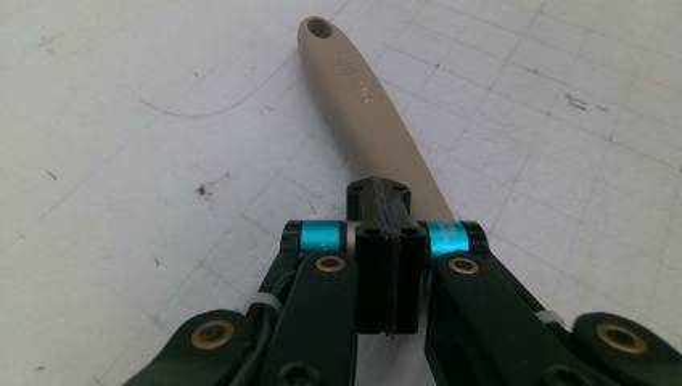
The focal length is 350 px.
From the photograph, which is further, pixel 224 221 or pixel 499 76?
pixel 499 76

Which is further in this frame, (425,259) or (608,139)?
(608,139)

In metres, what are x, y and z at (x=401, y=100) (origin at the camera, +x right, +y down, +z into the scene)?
(0.025, -0.037, 0.140)

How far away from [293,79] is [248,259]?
0.259ft

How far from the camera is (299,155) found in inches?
5.03

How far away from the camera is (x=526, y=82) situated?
0.472ft

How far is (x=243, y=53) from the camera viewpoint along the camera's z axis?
0.509ft

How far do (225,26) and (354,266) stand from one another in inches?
5.79

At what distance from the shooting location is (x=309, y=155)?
0.419 feet

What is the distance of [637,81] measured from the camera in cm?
14.3

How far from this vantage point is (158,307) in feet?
0.334

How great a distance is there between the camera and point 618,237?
110 mm

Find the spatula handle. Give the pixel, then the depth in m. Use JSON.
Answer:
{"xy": [378, 121], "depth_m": 0.103}

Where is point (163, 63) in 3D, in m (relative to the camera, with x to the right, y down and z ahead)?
(-0.078, -0.057, 0.153)

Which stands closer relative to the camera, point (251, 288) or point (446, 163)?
point (251, 288)

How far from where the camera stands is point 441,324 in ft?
0.214

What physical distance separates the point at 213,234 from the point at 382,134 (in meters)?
0.063

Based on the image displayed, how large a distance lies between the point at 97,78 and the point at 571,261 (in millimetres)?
195
